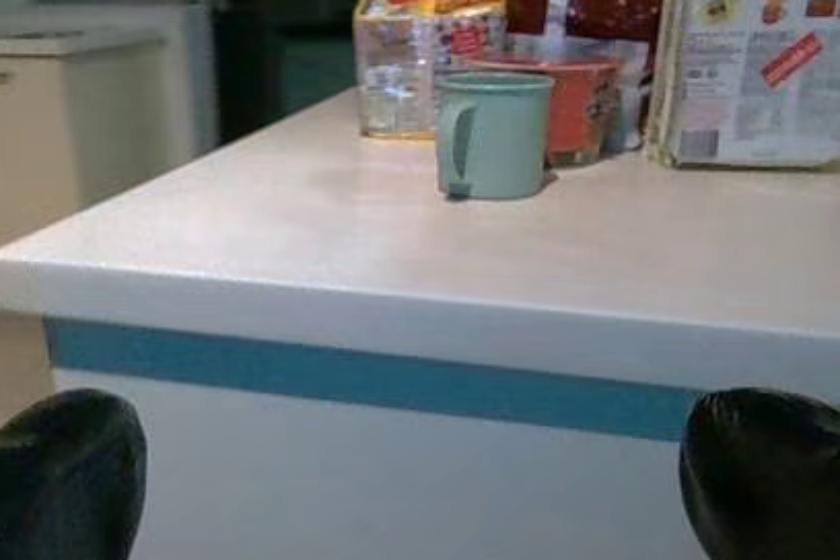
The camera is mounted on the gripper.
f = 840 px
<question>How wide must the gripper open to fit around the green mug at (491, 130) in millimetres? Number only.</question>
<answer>76</answer>
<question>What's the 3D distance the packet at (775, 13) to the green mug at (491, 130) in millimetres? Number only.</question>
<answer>239</answer>
